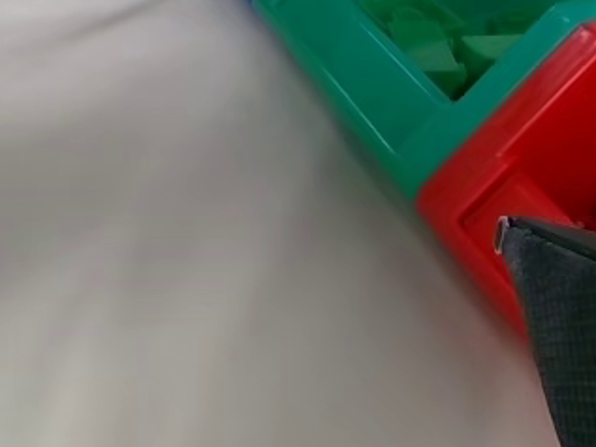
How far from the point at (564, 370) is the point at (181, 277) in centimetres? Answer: 15.8 cm
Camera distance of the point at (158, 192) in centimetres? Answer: 25.9 cm
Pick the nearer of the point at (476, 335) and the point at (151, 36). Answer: The point at (476, 335)
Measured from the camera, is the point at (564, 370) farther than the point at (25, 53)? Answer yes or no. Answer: No
